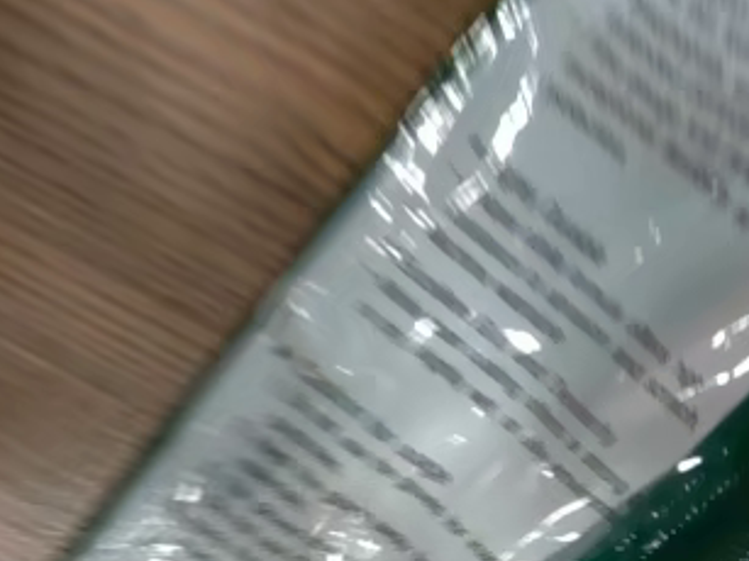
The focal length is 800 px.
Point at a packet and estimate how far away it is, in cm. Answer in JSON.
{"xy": [713, 118], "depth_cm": 8.8}
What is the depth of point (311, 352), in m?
0.099
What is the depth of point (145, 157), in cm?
11.2
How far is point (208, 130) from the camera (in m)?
0.110
